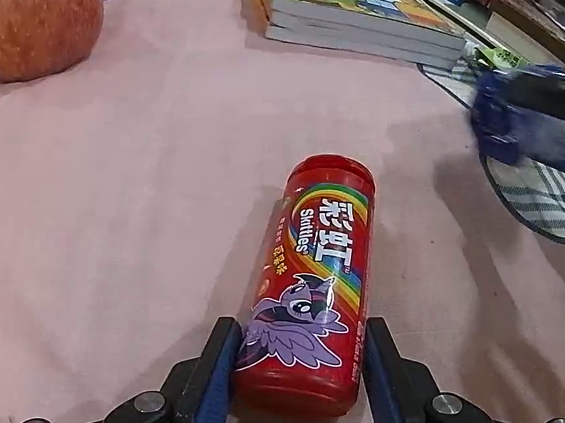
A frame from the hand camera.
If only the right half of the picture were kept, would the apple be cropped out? yes
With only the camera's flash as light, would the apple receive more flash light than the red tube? no
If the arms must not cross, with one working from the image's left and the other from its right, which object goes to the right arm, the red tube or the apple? the red tube
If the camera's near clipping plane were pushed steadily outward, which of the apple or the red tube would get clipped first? the red tube
